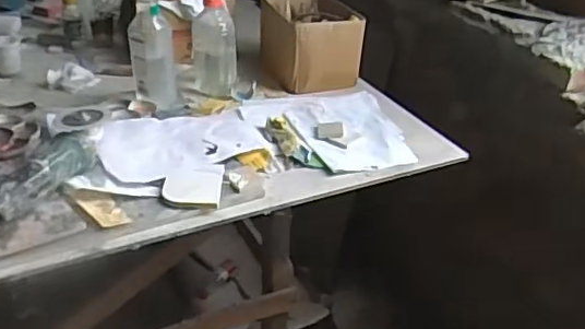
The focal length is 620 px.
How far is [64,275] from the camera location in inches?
52.06

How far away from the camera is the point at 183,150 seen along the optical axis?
1.106 m

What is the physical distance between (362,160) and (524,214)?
0.498 meters

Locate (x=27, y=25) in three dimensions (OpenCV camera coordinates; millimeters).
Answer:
(-704, -369, 1649)

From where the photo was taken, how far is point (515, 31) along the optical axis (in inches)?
50.23

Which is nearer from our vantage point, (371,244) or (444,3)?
(444,3)

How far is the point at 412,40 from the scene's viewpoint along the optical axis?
5.173ft

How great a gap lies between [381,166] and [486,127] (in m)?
0.433

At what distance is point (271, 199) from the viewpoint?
41.10 inches

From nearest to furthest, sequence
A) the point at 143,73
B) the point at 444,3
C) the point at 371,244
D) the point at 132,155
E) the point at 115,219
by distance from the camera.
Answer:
the point at 115,219 < the point at 132,155 < the point at 143,73 < the point at 444,3 < the point at 371,244

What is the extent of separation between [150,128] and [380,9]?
78.0 centimetres

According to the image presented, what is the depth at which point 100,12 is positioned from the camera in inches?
68.63

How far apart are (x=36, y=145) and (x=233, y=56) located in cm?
45.5

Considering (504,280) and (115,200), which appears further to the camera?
(504,280)

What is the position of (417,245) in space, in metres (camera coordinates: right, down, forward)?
(0.347, 0.224, 1.723)

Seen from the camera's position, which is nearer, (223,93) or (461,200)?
(223,93)

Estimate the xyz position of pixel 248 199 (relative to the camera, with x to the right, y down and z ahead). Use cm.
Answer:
(-7.3, 5.8, 102.8)

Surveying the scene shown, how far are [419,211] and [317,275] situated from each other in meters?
0.457

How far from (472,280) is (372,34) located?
2.318ft

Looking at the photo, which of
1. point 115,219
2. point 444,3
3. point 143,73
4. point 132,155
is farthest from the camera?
point 444,3

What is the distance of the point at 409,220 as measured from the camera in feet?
5.673

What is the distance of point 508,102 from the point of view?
1.352 metres

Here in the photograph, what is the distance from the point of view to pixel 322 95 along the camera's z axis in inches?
53.72
